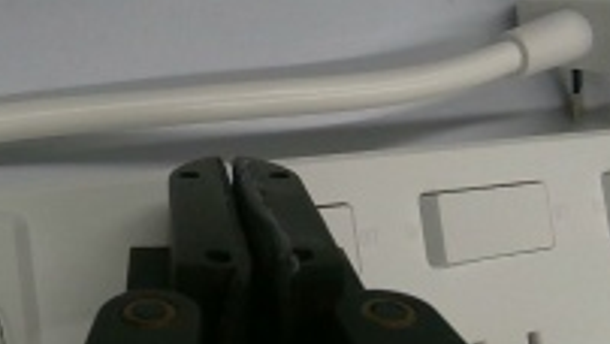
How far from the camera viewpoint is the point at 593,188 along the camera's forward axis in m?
0.148

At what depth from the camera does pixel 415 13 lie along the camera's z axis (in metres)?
0.167

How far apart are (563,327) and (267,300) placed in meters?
0.084

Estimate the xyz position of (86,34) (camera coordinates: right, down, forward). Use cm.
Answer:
(-4.6, -2.9, 13.3)

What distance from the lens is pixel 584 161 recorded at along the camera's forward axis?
148mm

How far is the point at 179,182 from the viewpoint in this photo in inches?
3.85

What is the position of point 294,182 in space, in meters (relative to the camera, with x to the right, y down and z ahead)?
(-0.002, 0.002, 0.096)

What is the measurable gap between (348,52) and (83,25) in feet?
0.200

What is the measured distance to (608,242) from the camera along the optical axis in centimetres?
14.7

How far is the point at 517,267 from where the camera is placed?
13.7 cm

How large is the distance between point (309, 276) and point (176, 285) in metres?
0.015

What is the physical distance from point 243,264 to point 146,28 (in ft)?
0.263

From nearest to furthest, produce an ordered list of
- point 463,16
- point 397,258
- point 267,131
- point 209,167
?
point 209,167 → point 397,258 → point 267,131 → point 463,16

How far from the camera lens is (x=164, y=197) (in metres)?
0.108

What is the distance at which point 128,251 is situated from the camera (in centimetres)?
10.6

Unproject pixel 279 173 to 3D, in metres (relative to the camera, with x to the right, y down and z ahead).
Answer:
(-0.004, 0.000, 0.098)

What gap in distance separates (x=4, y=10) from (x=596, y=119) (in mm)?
140

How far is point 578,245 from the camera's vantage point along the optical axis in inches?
5.68

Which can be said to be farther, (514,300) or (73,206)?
(514,300)

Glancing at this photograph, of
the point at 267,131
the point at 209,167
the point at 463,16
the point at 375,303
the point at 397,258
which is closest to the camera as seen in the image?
the point at 375,303

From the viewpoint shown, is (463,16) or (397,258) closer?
(397,258)

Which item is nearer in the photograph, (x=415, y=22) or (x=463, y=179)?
(x=463, y=179)

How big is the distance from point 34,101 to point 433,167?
0.077 meters
